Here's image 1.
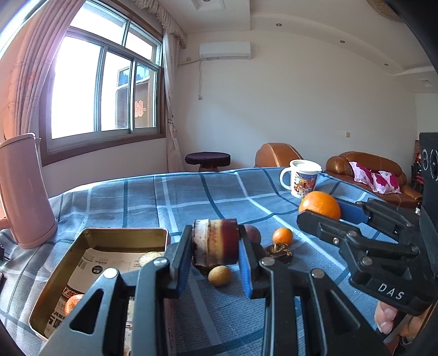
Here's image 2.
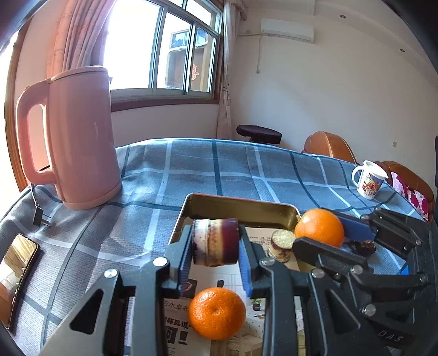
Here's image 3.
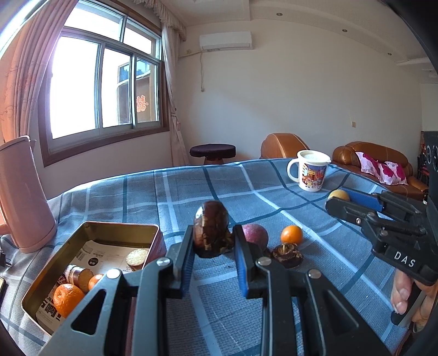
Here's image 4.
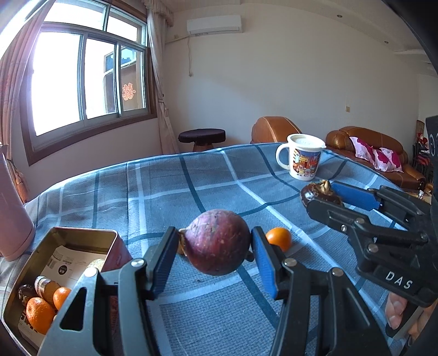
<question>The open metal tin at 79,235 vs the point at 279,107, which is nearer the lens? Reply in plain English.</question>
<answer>The open metal tin at 79,235, I think.</answer>
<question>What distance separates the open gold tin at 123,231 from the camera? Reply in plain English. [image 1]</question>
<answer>That's 0.22 m.</answer>
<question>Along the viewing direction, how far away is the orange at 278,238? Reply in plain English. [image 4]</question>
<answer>It's roughly 0.18 m from the lens.</answer>
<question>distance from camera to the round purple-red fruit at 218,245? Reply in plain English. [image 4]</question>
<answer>Approximately 0.10 m.</answer>
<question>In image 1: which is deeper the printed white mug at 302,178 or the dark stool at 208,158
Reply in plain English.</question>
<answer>My answer is the dark stool.</answer>
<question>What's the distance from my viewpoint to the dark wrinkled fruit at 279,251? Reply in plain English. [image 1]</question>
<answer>0.21 m or so.</answer>
